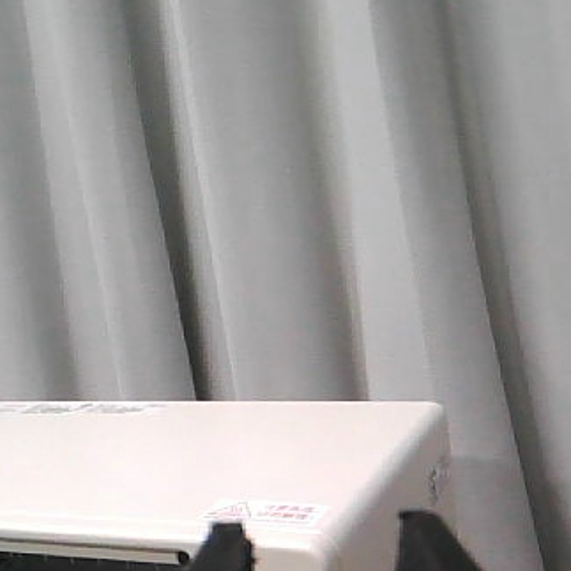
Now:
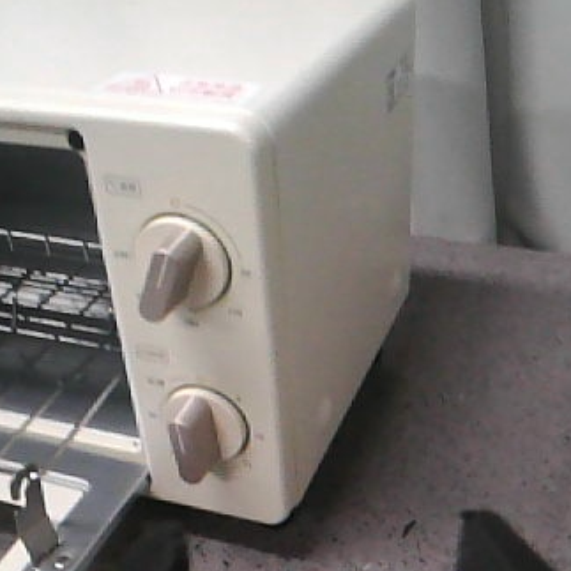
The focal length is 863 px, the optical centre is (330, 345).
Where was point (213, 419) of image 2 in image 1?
out of view
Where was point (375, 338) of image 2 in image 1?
out of view
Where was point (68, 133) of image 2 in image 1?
[177, 553]
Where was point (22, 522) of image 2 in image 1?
out of view
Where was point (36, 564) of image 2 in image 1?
out of view
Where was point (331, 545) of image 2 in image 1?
out of view
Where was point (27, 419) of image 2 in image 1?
out of view
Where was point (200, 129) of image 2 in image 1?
[283, 550]
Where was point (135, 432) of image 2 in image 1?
out of view
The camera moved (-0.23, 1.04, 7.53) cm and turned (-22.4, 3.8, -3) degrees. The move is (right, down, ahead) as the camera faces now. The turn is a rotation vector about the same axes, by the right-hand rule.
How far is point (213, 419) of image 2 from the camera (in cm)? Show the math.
In image 1: out of view, so can't triangulate
Depth by eye: about 33.5 cm
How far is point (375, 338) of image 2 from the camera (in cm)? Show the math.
In image 1: out of view, so can't triangulate
Depth by eye: about 45.5 cm
